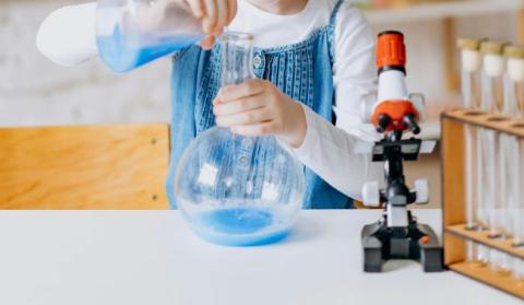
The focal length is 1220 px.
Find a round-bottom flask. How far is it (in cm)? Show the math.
Pixel: (238, 173)
Edges: (229, 33), (242, 245)
Span in the image = sqrt((242 - 229)**2 + (245 - 33)**2) = 212 px
Physical span ~ 21.2 cm
Depth = focal length * physical span / span in the image = 1220 * 21.2 / 212 = 122.0 cm
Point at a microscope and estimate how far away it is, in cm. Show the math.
Pixel: (394, 153)
Edges: (390, 31), (401, 258)
Span in the image = sqrt((401 - 390)**2 + (258 - 31)**2) = 227 px
Physical span ~ 21.5 cm
Depth = focal length * physical span / span in the image = 1220 * 21.5 / 227 = 115.6 cm
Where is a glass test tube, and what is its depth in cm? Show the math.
Pixel: (492, 147)
Edges: (492, 42), (495, 267)
Span in the image = sqrt((495 - 492)**2 + (267 - 42)**2) = 225 px
Physical span ~ 20.3 cm
Depth = focal length * physical span / span in the image = 1220 * 20.3 / 225 = 110.1 cm
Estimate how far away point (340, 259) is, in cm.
118.0
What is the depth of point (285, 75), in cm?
163.3
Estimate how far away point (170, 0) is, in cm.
125.0
